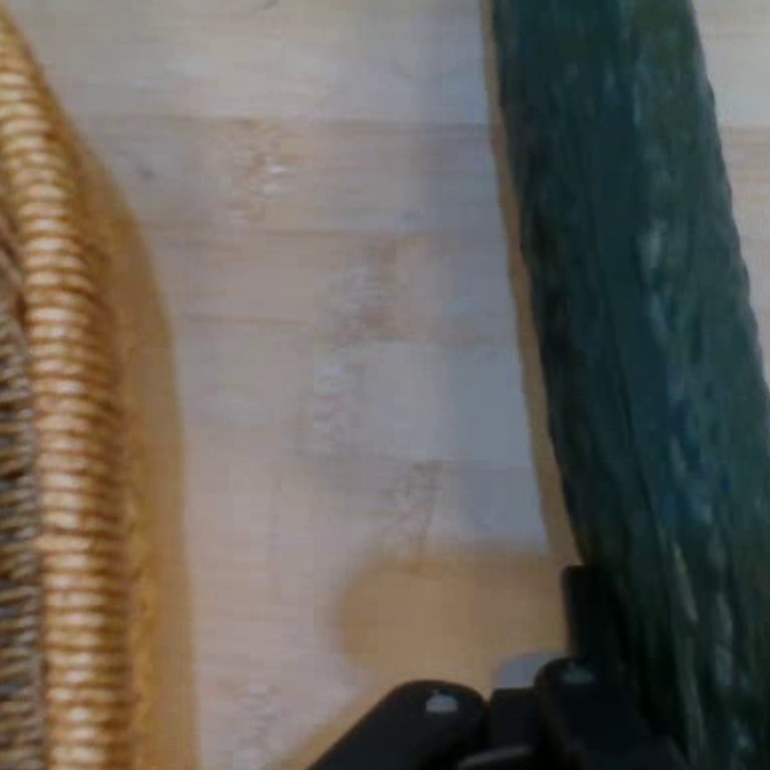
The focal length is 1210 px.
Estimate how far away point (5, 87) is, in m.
0.198
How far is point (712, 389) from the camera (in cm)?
16.6
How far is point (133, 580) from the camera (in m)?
0.198
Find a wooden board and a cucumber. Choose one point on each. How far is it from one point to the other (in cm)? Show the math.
Wooden board: pixel (280, 101), depth ≈ 26.3 cm
Cucumber: pixel (660, 409), depth ≈ 16.4 cm
Difference in the image plane ≈ 9.5 cm
Depth difference = 26.3 - 16.4 = 9.9 cm
Straight-line distance = √(difference in the image plane² + depth difference²) = √(9.5² + 9.9²) = 13.7 cm
